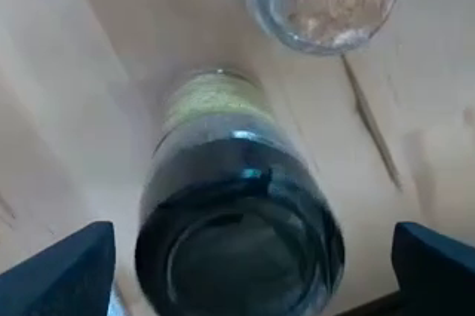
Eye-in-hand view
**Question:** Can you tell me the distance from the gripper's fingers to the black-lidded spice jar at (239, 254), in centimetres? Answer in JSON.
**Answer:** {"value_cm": 1.2}

